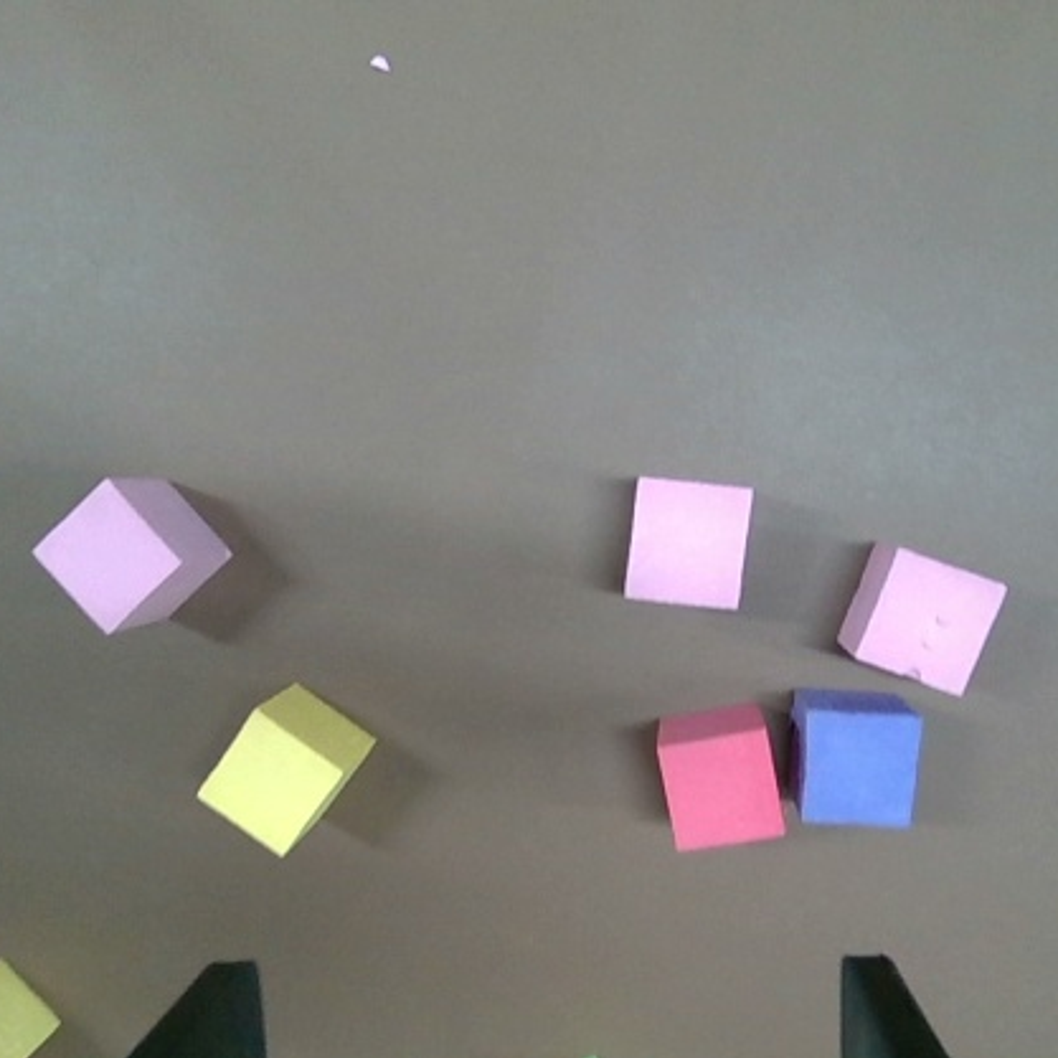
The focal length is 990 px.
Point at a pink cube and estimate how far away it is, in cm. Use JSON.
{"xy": [719, 772], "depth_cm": 52.2}
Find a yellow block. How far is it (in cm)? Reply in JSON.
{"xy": [295, 749], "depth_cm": 53.1}
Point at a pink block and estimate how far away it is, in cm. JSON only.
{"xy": [922, 615], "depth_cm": 50.4}
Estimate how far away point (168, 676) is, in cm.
59.2
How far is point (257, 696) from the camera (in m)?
0.591
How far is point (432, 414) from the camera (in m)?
0.560
